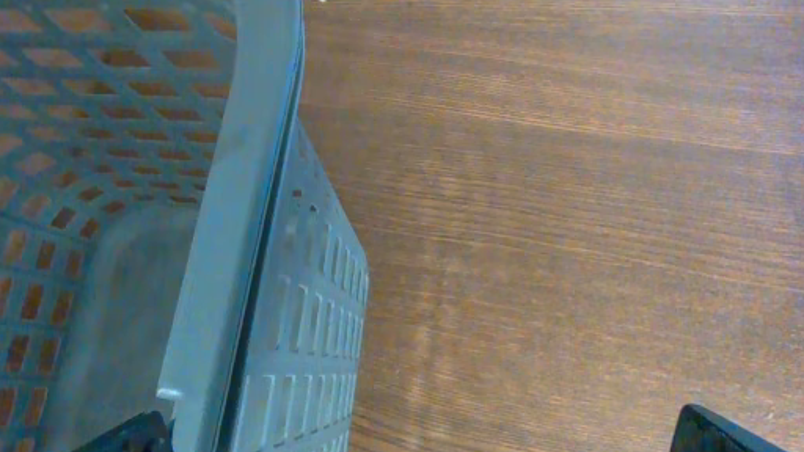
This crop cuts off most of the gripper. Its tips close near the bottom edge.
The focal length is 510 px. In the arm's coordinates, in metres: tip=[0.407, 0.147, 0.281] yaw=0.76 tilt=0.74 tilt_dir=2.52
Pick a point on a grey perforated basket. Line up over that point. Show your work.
Grey perforated basket: pixel (146, 266)
Where the gripper would land: (489, 408)
Gap right in the image ≈ -0.261 m
Gap up in the image ≈ 0.102 m
Image right, in the arm's axes = (cos(yaw), sin(yaw)) = (cos(0.76), sin(0.76)) = (0.725, 0.689)
Image up, in the arm's axes = (-sin(yaw), cos(yaw)) = (-0.689, 0.725)
Move = gap right × image right + gap up × image up = -0.261 × (0.725, 0.689) + 0.102 × (-0.689, 0.725) = (-0.260, -0.106) m
New position = tip + move = (0.407, 0.147) + (-0.260, -0.106) = (0.147, 0.041) m
Distance to move = √((-0.260)² + (-0.106)²) = 0.281 m
Already lined up (within 0.02 m)? 0.281 ≥ 0.02, so no
